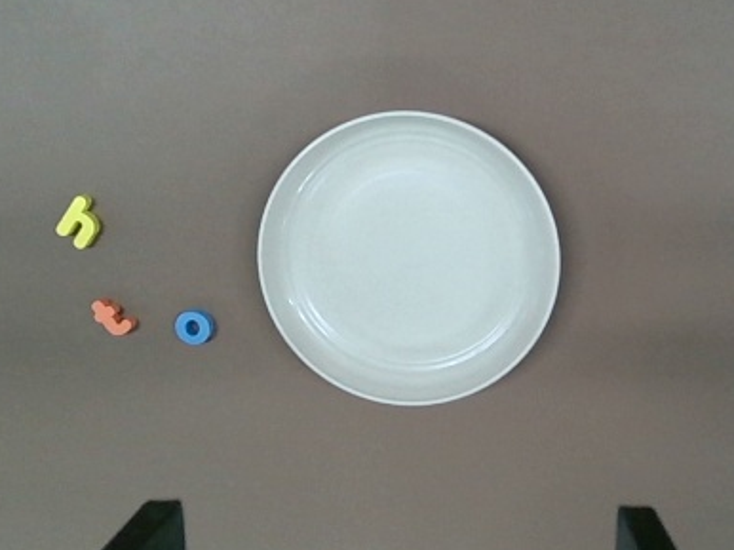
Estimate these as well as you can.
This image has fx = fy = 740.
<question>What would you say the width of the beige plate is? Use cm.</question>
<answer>19.9</answer>
